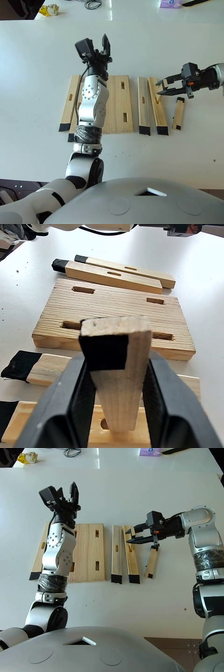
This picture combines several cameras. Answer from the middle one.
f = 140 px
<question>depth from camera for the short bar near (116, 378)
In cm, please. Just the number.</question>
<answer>7.6</answer>
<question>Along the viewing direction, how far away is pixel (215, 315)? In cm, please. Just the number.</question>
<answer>30.7</answer>
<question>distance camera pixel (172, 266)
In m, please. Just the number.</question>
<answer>0.423</answer>
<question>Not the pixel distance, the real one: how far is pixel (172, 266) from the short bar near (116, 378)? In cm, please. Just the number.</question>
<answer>45.1</answer>
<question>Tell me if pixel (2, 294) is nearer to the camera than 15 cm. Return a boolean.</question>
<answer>False</answer>
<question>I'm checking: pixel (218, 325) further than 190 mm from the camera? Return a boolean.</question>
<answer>True</answer>
